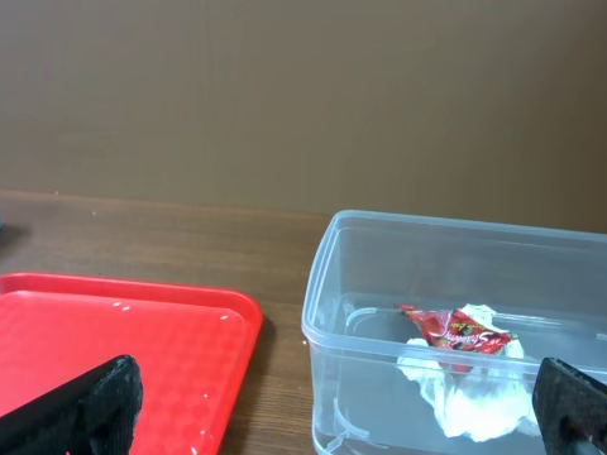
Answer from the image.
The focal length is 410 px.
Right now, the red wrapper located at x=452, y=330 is 26.3 cm from the gripper tips.
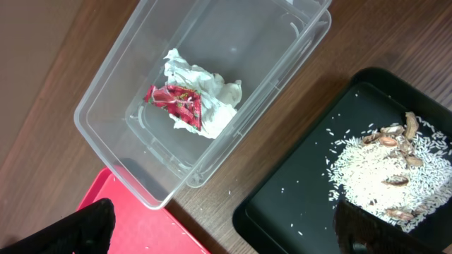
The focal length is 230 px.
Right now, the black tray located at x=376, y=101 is 27.9 cm from the gripper tips.
